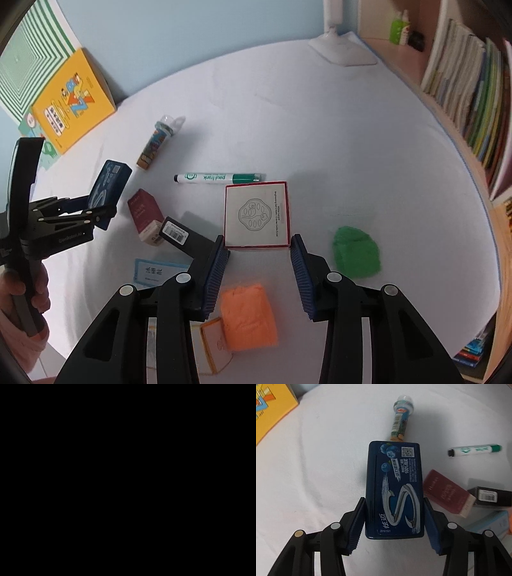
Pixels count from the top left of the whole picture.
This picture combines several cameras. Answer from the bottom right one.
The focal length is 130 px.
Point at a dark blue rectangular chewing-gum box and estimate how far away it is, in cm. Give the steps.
Location: (394, 490)
Edge pixels: (365, 490), (423, 491)
Span in the image = sqrt((423 - 365)**2 + (491 - 490)**2) = 58 px
Real span ~ 4.9 cm
Distance = focal length * real span / span in the image = 130 * 4.9 / 58 = 11.0 cm
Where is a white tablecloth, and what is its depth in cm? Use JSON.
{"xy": [309, 476], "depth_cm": 17.6}
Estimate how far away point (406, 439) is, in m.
0.184
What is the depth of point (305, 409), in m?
0.228
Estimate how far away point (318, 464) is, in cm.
18.1
